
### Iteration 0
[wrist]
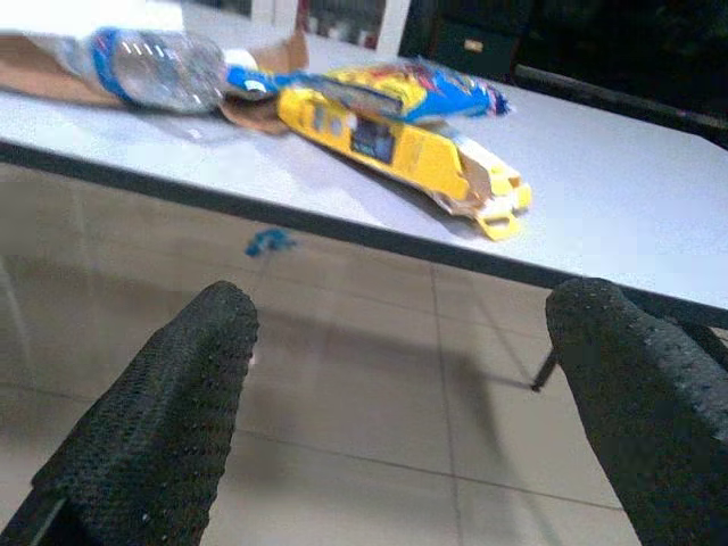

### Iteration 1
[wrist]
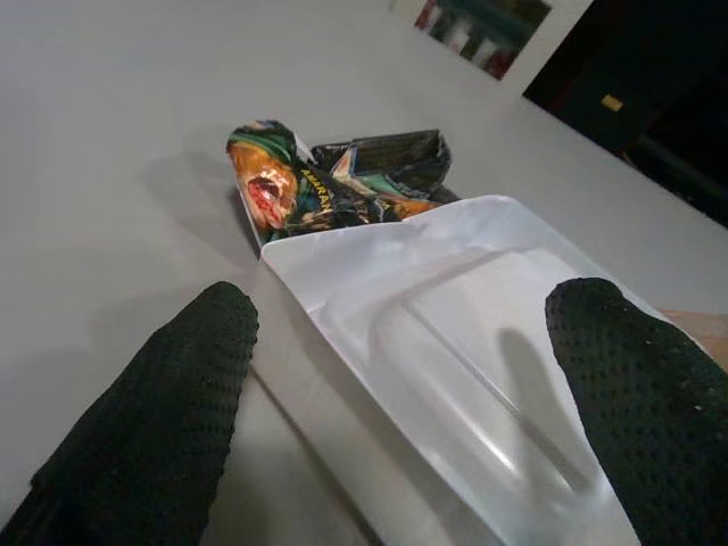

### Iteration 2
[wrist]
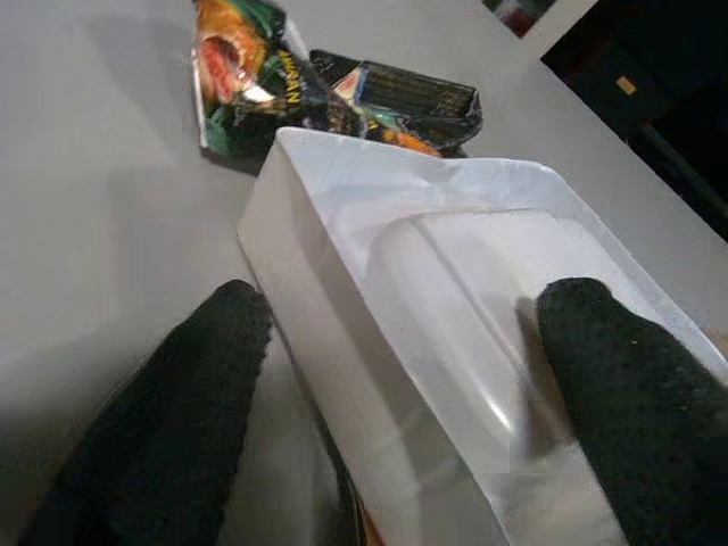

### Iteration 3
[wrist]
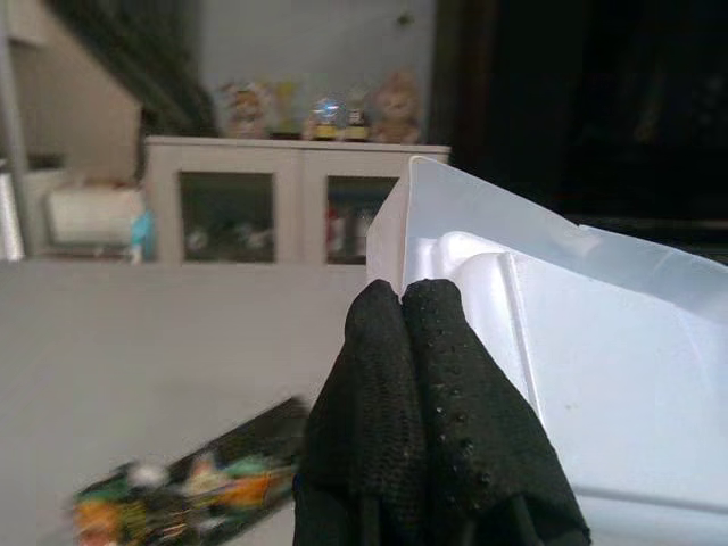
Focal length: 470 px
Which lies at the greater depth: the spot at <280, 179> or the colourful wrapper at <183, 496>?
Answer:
spot at <280, 179>
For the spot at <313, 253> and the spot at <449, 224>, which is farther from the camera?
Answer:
spot at <313, 253>
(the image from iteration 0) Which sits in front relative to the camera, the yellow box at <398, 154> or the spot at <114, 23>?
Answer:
yellow box at <398, 154>
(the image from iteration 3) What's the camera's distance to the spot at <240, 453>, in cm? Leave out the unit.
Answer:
26.5
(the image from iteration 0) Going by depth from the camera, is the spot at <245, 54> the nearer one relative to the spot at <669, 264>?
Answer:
no
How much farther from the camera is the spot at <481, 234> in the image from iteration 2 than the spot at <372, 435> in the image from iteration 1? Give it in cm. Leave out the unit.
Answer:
2.2
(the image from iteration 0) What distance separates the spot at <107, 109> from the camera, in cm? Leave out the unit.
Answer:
33.5
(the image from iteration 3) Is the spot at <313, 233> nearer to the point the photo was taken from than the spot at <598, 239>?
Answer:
no
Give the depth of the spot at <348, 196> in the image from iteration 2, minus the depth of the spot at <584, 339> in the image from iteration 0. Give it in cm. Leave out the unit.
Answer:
3.8
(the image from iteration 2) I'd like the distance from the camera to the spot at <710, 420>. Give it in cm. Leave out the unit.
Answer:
5.9
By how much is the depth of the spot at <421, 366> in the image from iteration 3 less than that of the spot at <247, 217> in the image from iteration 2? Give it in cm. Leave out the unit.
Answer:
5.1
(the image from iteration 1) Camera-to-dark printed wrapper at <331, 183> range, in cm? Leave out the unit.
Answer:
18.0
